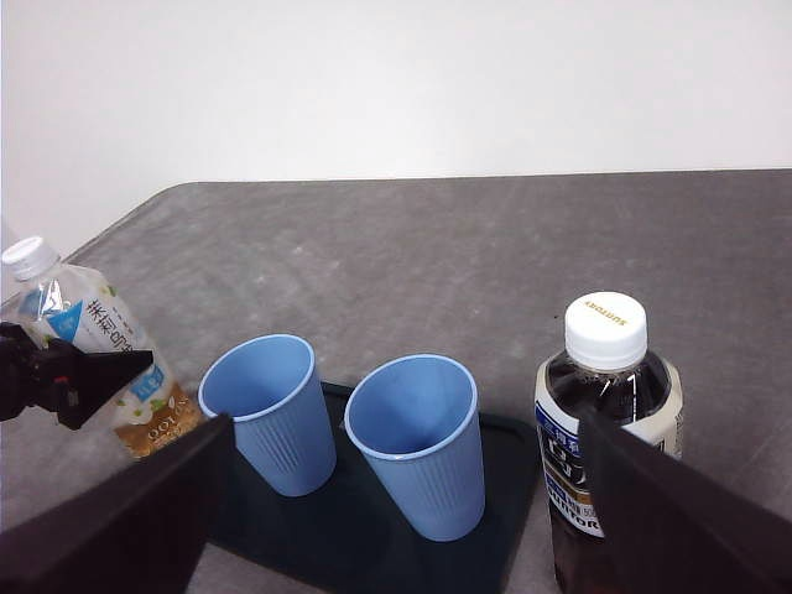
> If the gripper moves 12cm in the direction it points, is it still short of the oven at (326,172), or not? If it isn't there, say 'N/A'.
N/A
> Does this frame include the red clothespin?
no
